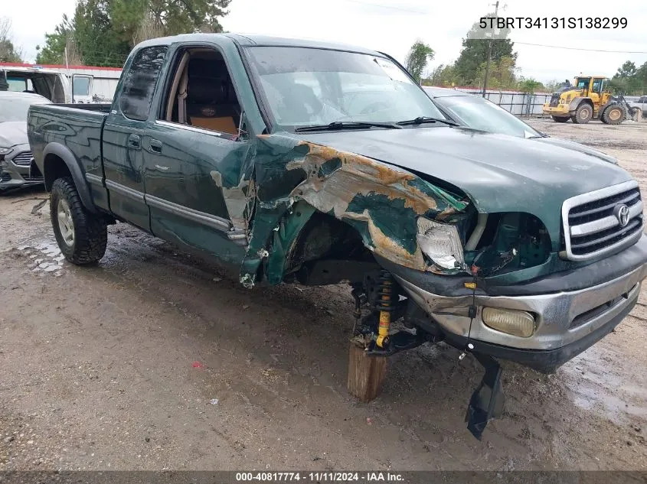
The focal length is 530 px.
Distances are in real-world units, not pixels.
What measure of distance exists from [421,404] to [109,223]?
352 cm

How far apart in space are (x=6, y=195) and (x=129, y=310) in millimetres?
5702

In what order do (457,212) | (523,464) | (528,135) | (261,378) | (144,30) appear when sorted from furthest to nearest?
(144,30) → (528,135) → (261,378) → (523,464) → (457,212)

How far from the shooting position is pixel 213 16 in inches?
1575

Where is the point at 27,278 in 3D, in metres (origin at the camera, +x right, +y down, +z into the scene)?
(-2.73, 0.34, 4.90)

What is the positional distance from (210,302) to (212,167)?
1527 mm

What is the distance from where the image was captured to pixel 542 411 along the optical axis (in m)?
3.09

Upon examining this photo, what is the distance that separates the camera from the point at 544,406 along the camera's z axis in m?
3.14

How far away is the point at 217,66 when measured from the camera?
4.32 m

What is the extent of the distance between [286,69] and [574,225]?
6.53 ft

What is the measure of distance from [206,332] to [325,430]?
1417 mm

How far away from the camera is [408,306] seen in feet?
8.80

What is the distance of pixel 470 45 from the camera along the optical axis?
2296 inches

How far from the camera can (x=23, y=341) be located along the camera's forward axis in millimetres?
3734

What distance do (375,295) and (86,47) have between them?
4180 cm

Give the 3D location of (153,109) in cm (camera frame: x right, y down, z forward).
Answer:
(-126, -98, 394)

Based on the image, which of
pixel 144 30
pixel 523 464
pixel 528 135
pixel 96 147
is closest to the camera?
pixel 523 464

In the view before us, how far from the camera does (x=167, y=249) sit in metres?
5.81

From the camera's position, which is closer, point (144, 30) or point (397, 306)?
point (397, 306)

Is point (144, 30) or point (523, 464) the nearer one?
point (523, 464)

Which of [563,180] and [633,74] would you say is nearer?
[563,180]

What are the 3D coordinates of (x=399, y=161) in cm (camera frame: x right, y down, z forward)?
(35, -37, 244)

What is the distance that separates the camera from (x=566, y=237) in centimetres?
224
